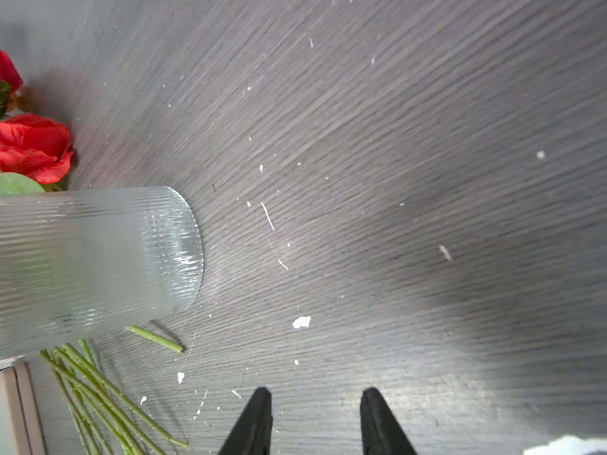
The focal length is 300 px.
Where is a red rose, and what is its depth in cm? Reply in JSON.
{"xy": [22, 145], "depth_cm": 26.8}
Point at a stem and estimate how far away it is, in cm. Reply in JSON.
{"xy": [165, 342], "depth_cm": 22.9}
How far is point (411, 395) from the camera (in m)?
0.13
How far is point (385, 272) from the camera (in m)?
0.13
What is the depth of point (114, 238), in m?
0.17
